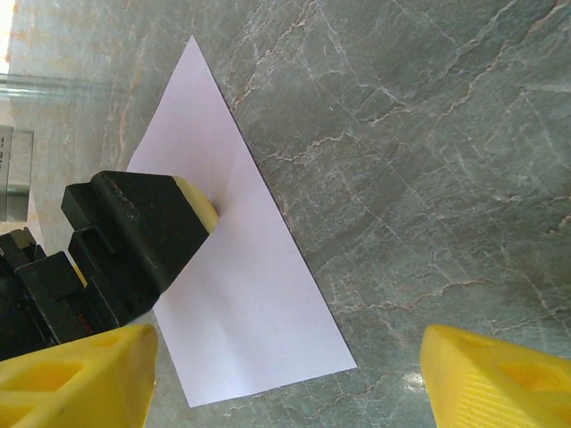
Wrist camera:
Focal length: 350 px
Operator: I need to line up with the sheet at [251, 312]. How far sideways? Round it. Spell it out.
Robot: two centimetres left
